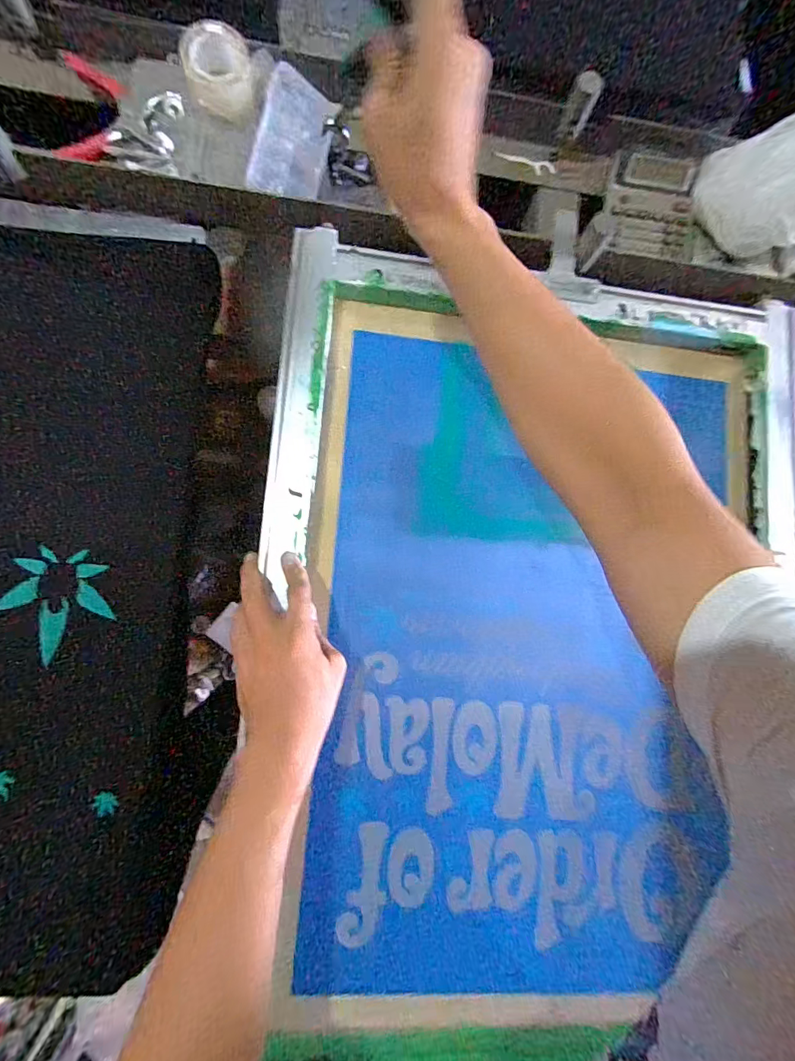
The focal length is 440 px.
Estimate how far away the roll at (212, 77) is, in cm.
42.6
